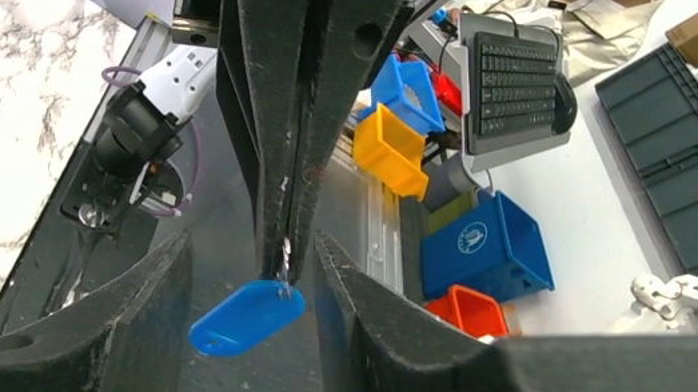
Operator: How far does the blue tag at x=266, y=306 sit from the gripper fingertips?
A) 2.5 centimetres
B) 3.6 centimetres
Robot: A
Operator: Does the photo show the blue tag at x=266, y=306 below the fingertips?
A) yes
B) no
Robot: A
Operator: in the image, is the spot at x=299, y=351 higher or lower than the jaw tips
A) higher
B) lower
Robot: B
